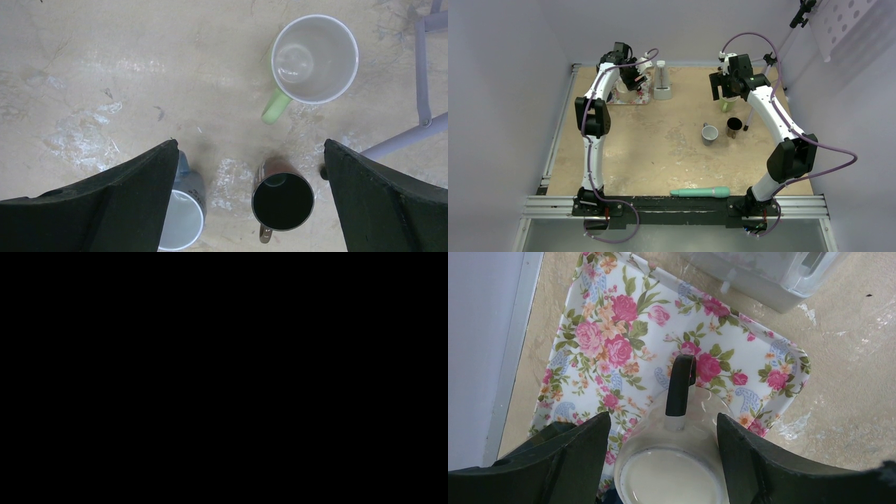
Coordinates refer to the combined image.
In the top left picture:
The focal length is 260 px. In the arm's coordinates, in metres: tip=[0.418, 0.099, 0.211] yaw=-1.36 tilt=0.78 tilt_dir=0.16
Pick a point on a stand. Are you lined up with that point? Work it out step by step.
Stand: pixel (446, 121)
Spot straight below the gripper: (243, 127)
Gap right in the image ≈ 0.171 m
Gap up in the image ≈ 0.017 m
Image right, in the arm's axes = (cos(yaw), sin(yaw)) = (cos(-1.36), sin(-1.36)) = (0.209, -0.978)
Image up, in the arm's axes = (-sin(yaw), cos(yaw)) = (0.978, 0.209)
Move = gap right × image right + gap up × image up = 0.171 × (0.209, -0.978) + 0.017 × (0.978, 0.209) = (0.052, -0.164) m
Goal = tip + move = (0.418, 0.099) + (0.052, -0.164) = (0.470, -0.065) m
Length of the move = √(0.052² + (-0.164)²) = 0.172 m
Lined up (within 0.02 m)? 0.172 ≥ 0.02, so no
